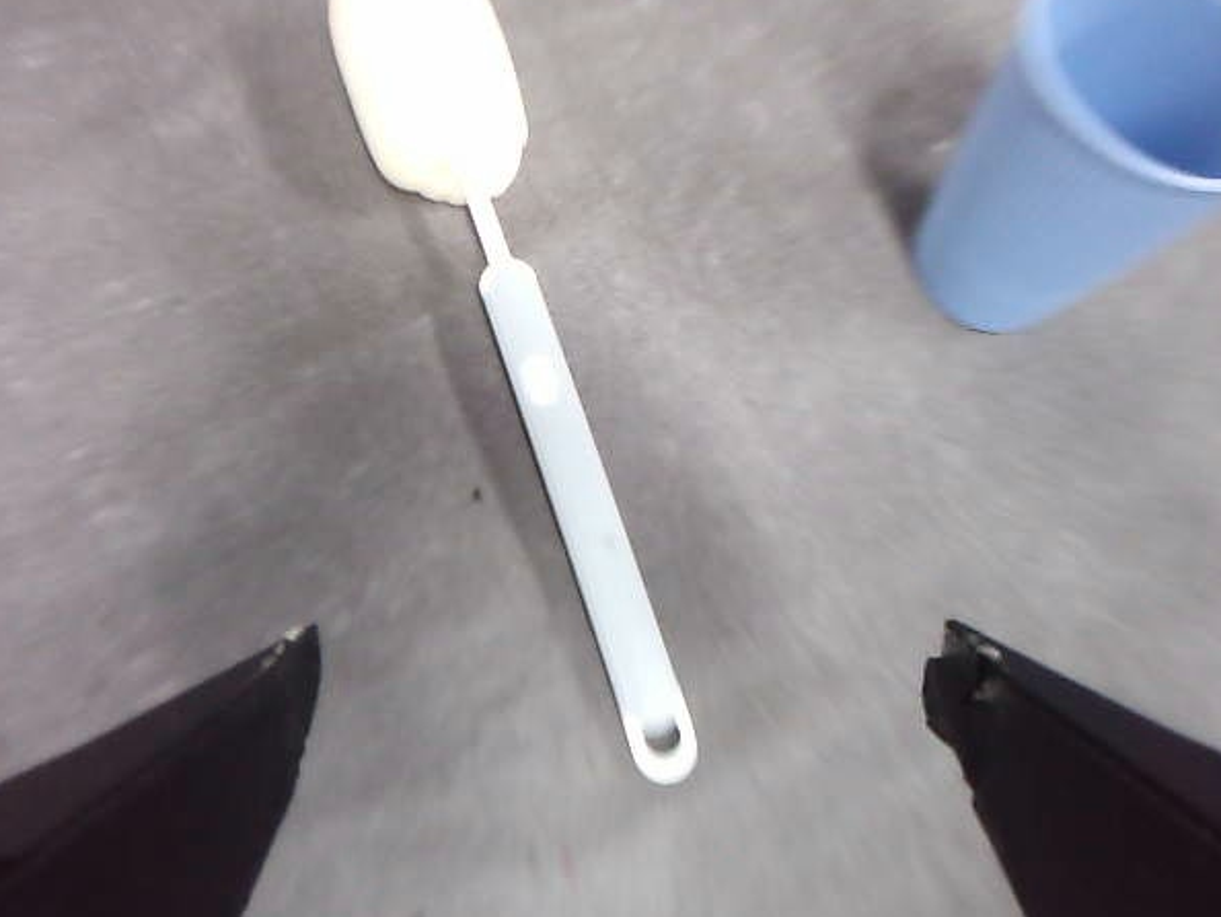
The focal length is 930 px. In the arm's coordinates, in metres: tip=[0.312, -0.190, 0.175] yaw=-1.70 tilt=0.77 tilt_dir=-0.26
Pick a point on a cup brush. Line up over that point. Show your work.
Cup brush: pixel (576, 469)
Spot straight below the gripper: (570, 788)
Offset right in the picture ~ 0.000 m
Offset up in the picture ~ 0.096 m
Picture right, in the arm's axes = (cos(yaw), sin(yaw)) = (cos(-1.70), sin(-1.70)) = (-0.129, -0.992)
Picture up, in the arm's axes = (-sin(yaw), cos(yaw)) = (0.992, -0.129)
Move = offset right * picture right + offset up * picture up = 0.000 * (-0.129, -0.992) + 0.096 * (0.992, -0.129) = (0.095, -0.012) m
Target = tip + move = (0.312, -0.190) + (0.095, -0.012) = (0.407, -0.202) m
Length of the move = sqrt(0.095**2 + (-0.012)**2) = 0.096 m
Lined up before moving (within 0.02 m)? 0.096 >= 0.02, so no
